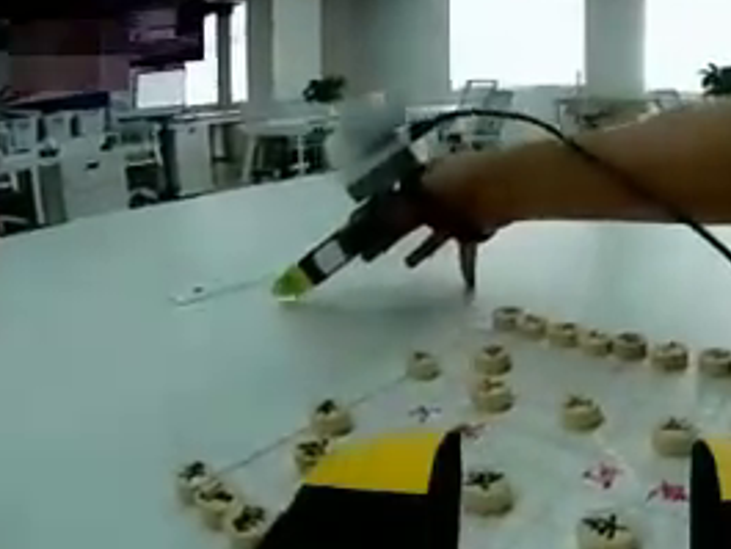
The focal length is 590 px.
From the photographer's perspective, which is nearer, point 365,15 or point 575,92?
point 575,92

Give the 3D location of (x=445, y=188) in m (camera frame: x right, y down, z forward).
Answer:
(0.064, -0.068, 0.459)

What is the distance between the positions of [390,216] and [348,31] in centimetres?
684.6

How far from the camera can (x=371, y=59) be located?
650.4 cm

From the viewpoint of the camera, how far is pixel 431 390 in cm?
38.4

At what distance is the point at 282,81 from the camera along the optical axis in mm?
6446

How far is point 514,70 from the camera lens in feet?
17.123

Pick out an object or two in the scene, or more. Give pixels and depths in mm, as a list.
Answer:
- chessboard (544,539): 236 mm

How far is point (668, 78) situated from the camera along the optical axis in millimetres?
4023

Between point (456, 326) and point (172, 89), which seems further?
point (172, 89)

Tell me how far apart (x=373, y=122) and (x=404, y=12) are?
6.231m

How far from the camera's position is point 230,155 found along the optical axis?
5.757 m

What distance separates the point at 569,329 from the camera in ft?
1.389

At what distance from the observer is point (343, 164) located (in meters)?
0.483

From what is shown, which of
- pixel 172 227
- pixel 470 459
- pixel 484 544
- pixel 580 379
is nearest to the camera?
pixel 484 544

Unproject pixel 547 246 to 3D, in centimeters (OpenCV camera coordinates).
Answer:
(21.6, -3.1, 66.9)

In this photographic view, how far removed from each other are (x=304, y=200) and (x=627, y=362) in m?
0.787

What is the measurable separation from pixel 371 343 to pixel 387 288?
129mm
